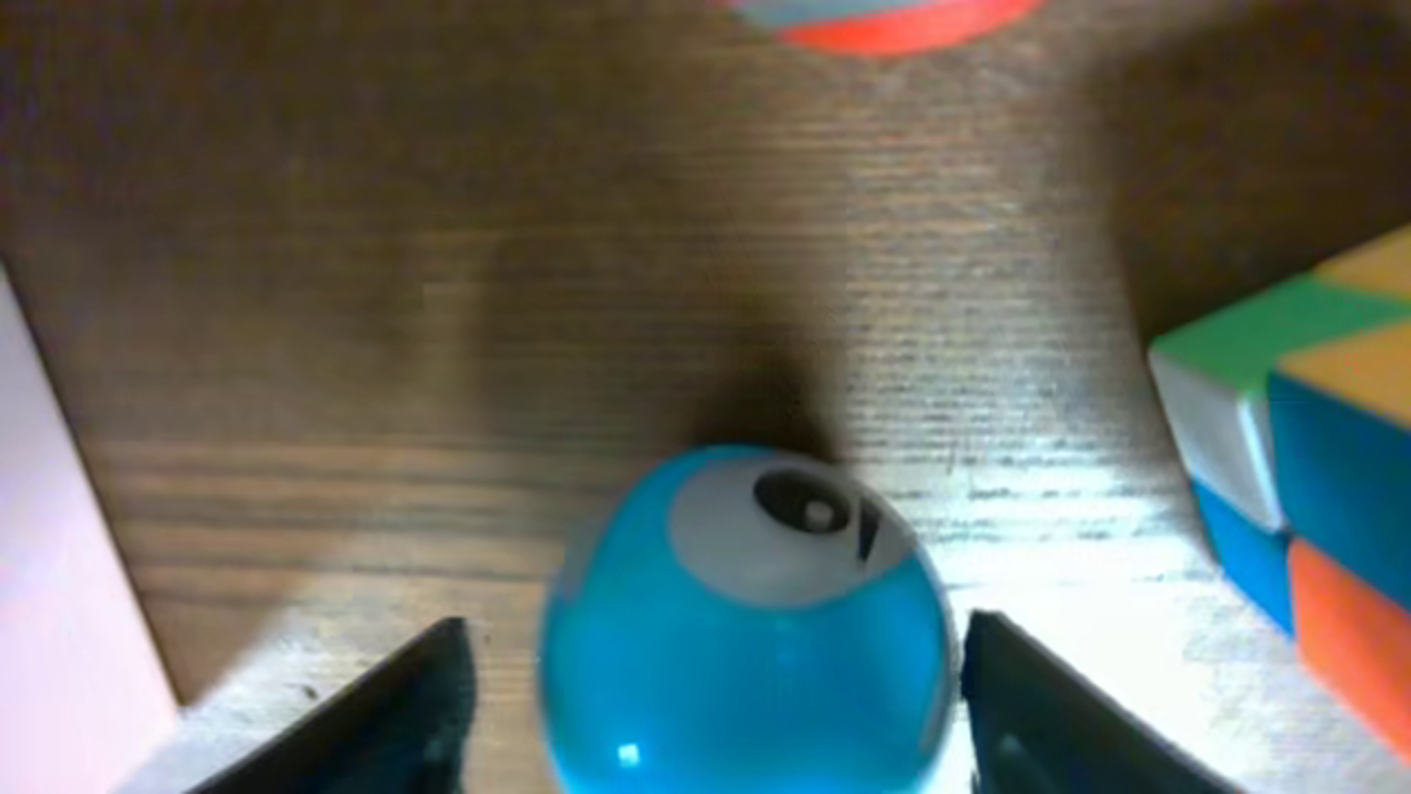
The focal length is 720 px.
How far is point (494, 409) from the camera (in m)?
0.130
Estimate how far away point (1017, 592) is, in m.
0.135
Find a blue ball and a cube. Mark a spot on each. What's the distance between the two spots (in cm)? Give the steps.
Blue ball: pixel (746, 673), depth ≈ 7.8 cm
Cube: pixel (1218, 356), depth ≈ 10.2 cm
Difference in the image plane ≈ 7.8 cm
Depth difference = 10.2 - 7.8 = 2.4 cm
Straight-line distance = sqrt(difference in the image plane^2 + depth difference^2) = sqrt(7.8^2 + 2.4^2) = 8.2 cm
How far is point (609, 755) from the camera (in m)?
0.080
